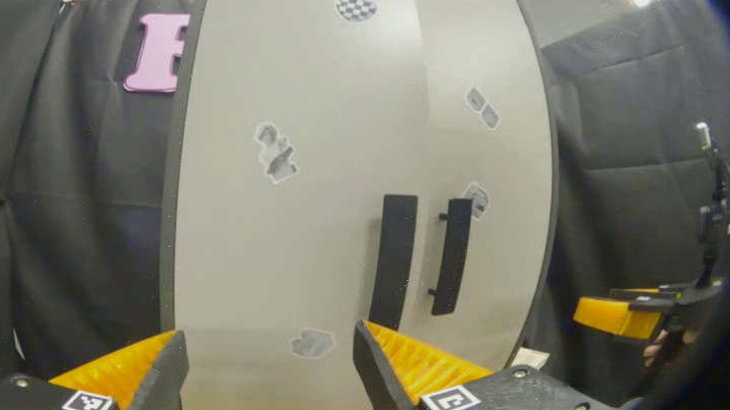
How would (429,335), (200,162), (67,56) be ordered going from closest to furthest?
(200,162), (429,335), (67,56)

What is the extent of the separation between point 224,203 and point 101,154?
70.4 cm

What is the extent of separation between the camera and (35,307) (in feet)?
1.715

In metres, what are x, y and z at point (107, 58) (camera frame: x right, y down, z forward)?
(-0.762, -0.514, 0.653)

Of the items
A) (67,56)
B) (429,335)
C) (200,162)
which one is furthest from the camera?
(67,56)

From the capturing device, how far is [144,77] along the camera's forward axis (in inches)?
27.64

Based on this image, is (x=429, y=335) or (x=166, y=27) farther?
(x=166, y=27)

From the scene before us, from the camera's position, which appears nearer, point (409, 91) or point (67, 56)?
point (409, 91)

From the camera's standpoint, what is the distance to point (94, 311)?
0.647m

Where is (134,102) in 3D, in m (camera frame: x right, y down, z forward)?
(-0.642, -0.332, 0.699)

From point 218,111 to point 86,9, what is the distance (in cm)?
107.2

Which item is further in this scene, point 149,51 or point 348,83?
point 149,51

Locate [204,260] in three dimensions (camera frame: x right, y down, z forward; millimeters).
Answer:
(-158, 68, 293)

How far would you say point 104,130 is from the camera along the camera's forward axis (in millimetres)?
664

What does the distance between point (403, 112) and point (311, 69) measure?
0.395 ft

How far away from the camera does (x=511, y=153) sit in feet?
1.405

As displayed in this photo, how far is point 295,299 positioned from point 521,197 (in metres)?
0.344

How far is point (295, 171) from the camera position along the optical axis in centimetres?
32.1

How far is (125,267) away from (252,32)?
0.802m

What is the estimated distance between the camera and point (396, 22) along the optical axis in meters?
0.363

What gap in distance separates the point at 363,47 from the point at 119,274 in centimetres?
88.6

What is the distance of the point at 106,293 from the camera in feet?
2.201

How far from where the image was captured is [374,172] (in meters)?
0.349
